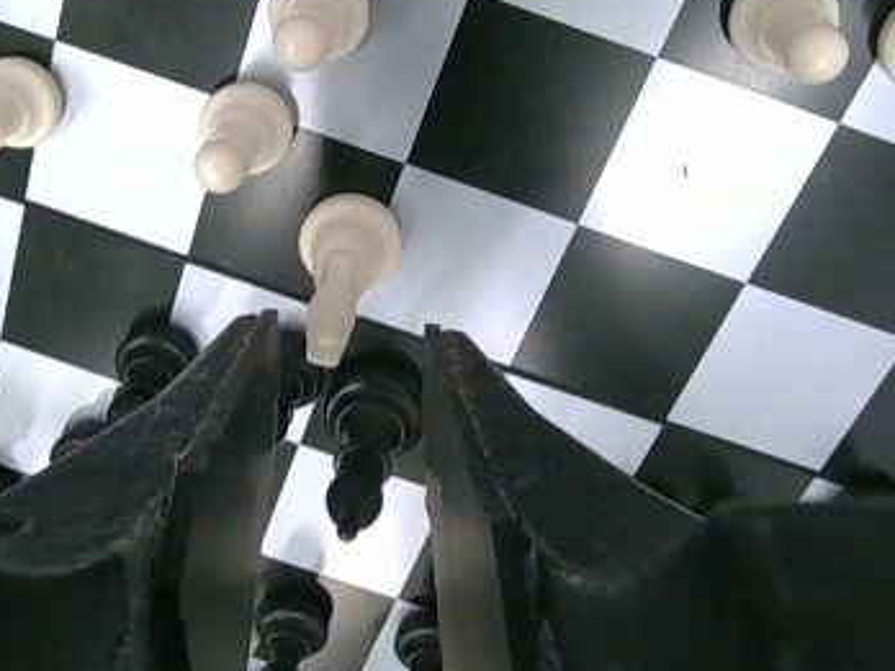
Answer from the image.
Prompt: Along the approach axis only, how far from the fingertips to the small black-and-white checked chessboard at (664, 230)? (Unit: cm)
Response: 2.8 cm

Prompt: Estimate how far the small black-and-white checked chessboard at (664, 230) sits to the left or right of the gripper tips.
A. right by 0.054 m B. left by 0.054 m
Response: A.

